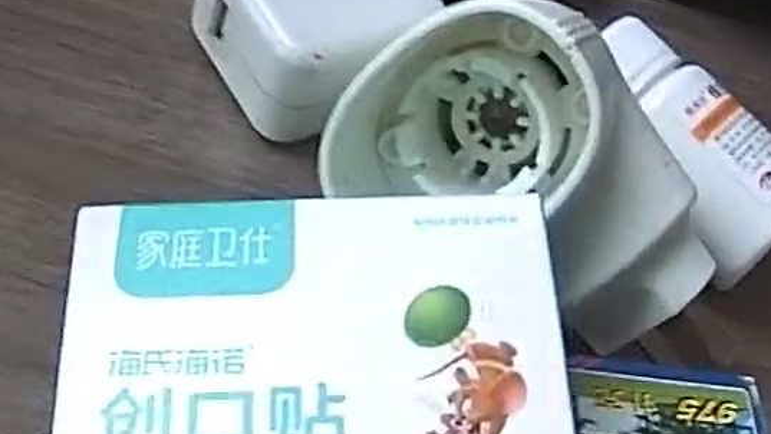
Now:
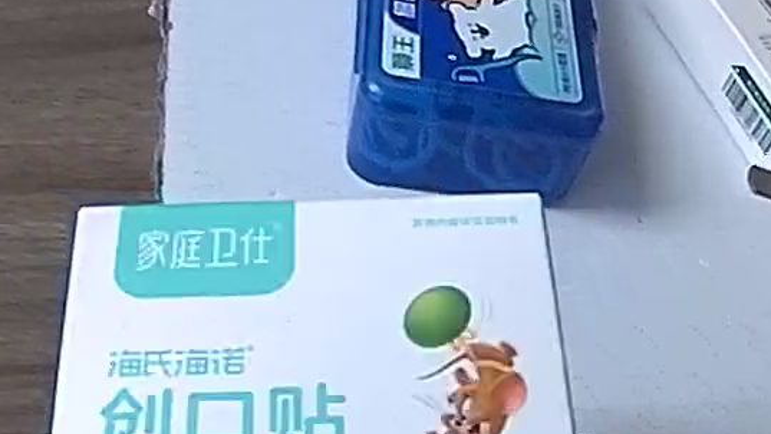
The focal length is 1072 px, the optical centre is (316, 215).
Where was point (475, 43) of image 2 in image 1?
out of view
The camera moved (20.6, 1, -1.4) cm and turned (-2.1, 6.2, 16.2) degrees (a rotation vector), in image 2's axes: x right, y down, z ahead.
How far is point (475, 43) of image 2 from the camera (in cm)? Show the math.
Same point in image 1: out of view, so can't triangulate
Estimated depth ≈ 24.8 cm
